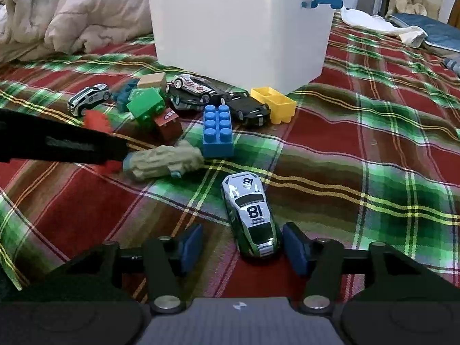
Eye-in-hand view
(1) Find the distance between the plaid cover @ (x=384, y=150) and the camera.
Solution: Around 22.2 centimeters.
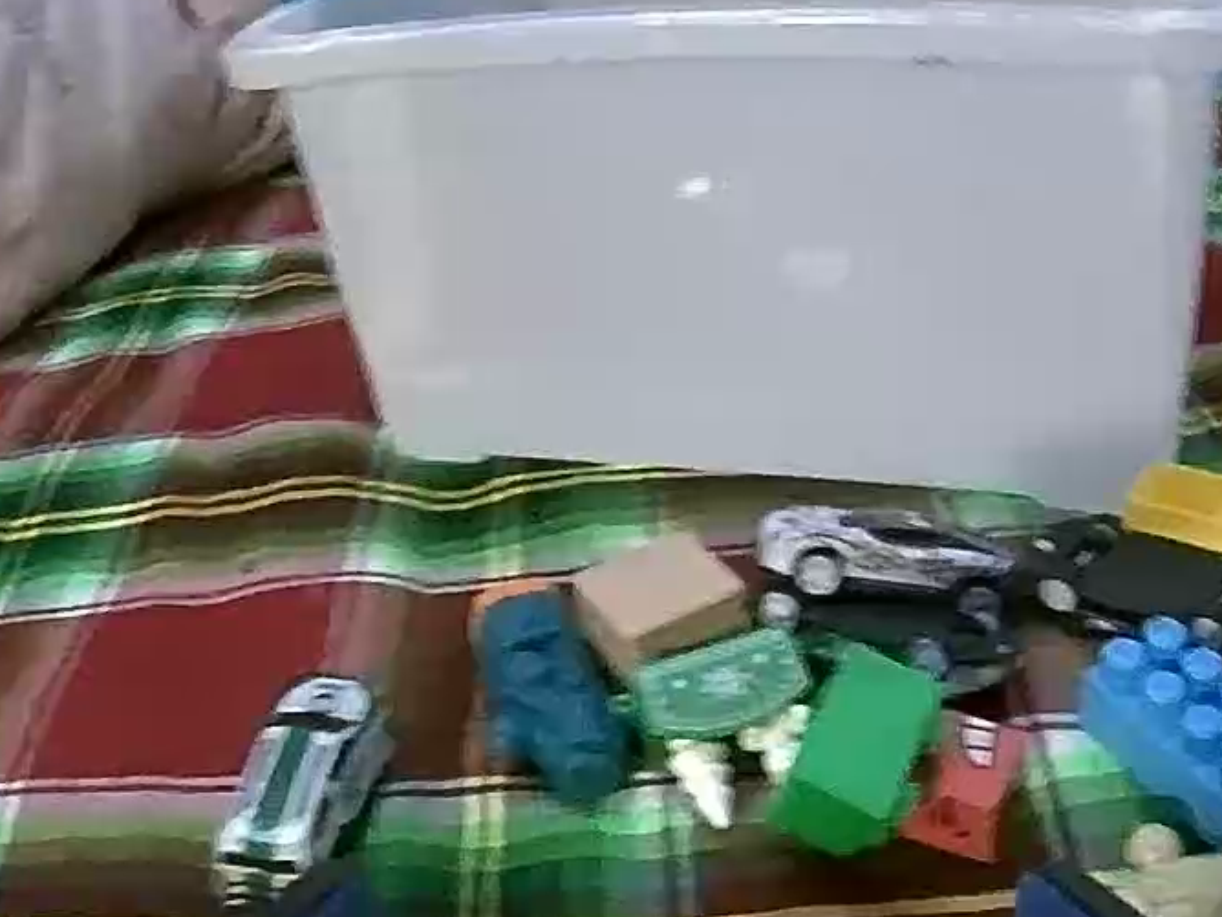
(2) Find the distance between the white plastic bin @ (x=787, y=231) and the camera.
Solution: Around 32.1 centimeters.
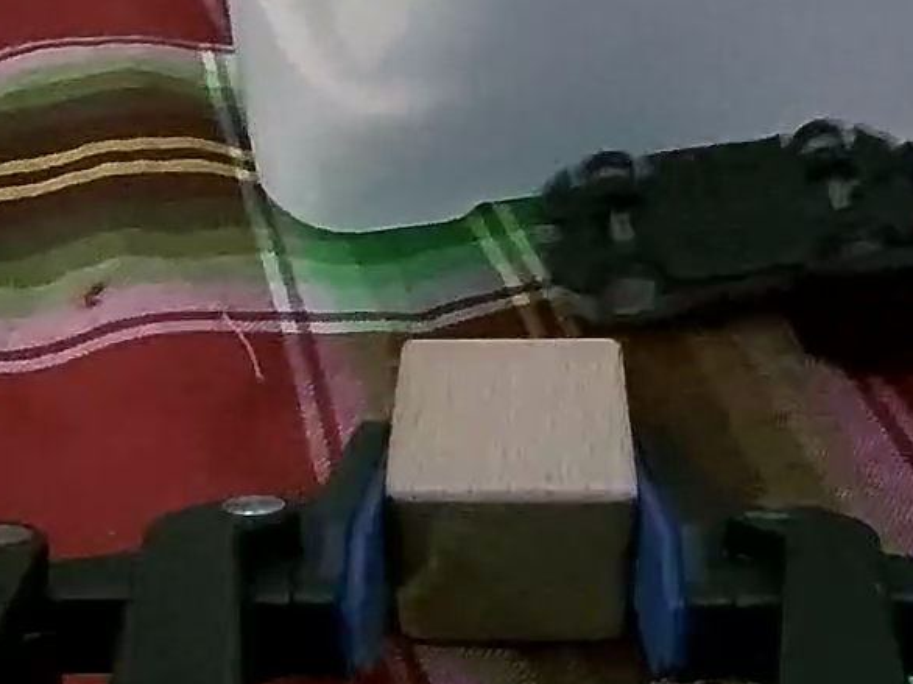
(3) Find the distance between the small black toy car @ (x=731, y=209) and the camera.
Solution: Around 18.9 centimeters.
